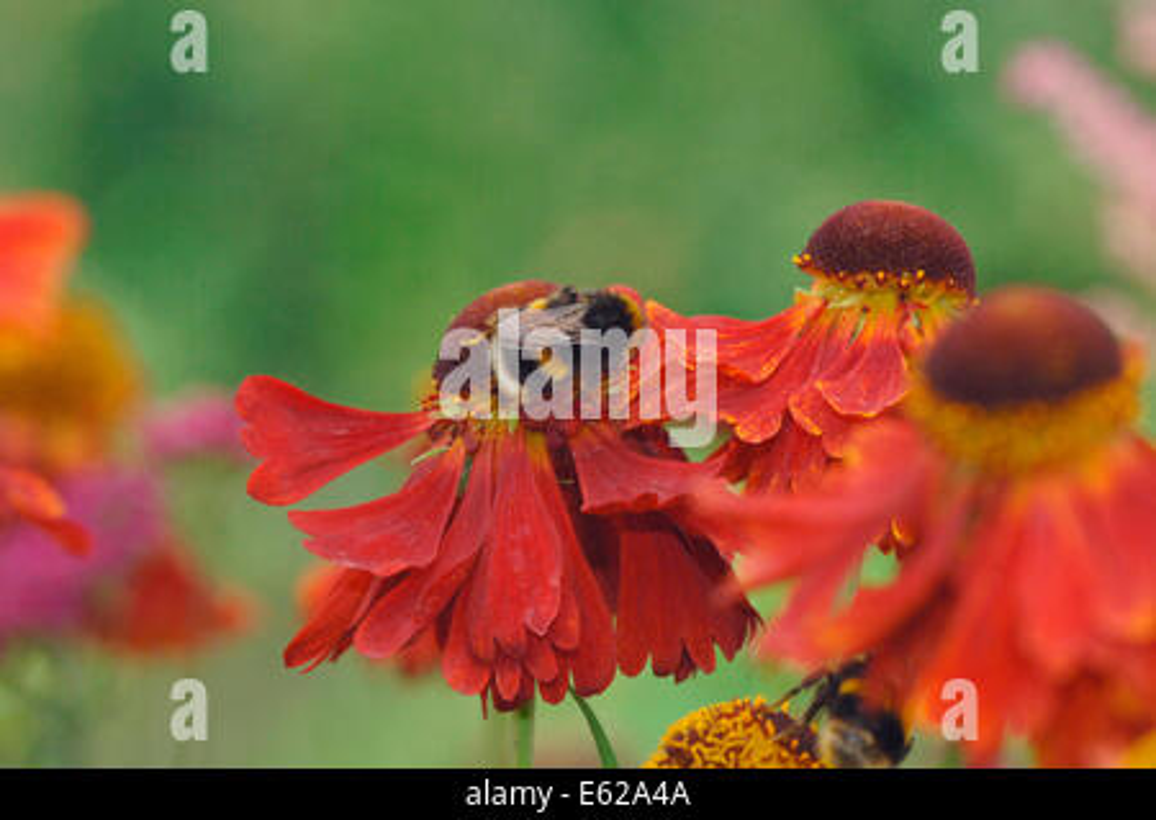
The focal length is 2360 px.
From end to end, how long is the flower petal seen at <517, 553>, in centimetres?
2.1 cm
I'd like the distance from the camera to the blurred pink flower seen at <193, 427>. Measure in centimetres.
41.3 cm
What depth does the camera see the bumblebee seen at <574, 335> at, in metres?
0.235 m
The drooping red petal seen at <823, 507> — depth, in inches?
7.1 in
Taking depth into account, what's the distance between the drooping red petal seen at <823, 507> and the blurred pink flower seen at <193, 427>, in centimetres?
24.8 cm
